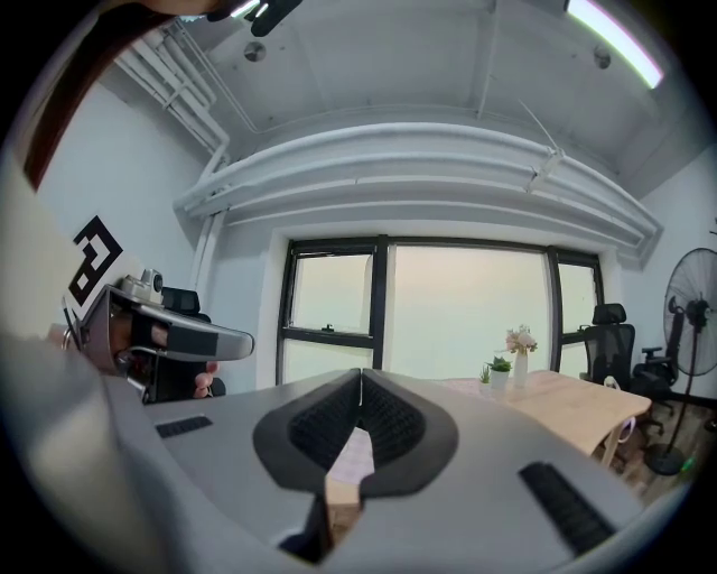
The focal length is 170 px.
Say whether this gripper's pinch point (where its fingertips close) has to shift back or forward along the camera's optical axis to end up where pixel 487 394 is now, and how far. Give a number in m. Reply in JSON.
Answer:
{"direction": "forward", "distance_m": 0.522}

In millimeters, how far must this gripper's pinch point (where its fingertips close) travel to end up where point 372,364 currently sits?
1301

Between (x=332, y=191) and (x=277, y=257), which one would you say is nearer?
(x=332, y=191)

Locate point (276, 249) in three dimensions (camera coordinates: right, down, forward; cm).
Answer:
(-79.7, -34.1, 141.7)

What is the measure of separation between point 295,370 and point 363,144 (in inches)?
71.69

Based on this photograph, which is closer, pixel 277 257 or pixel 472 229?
pixel 472 229

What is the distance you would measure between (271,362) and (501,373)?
5.583ft

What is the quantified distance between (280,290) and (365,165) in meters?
1.278

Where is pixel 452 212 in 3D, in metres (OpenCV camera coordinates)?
(0.647, -0.547, 1.101)

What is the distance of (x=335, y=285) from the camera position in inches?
59.71

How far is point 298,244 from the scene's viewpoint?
1603 millimetres

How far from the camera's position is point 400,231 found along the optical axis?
134.6cm

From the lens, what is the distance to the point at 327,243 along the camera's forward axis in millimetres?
1548

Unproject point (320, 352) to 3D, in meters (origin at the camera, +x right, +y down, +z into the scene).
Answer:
(-0.378, 0.579, 1.412)

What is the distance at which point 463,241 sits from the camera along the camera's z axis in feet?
4.378

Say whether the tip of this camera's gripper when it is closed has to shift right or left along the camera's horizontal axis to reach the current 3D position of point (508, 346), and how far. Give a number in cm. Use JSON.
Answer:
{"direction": "right", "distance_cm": 77.4}

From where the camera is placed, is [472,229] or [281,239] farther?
[281,239]

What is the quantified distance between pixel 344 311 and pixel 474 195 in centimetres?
143.9

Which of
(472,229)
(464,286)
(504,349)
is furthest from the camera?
(464,286)

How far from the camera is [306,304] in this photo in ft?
5.078

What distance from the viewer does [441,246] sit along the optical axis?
140.0 centimetres

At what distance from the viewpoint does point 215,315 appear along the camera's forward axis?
1.333m

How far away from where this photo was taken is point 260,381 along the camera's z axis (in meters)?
1.189

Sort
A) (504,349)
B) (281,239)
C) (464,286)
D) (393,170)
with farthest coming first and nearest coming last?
1. (281,239)
2. (464,286)
3. (393,170)
4. (504,349)

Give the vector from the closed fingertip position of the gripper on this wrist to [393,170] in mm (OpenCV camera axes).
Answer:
(196, -786, 831)

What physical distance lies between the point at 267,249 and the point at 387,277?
3.489ft

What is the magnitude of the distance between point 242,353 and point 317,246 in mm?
1549
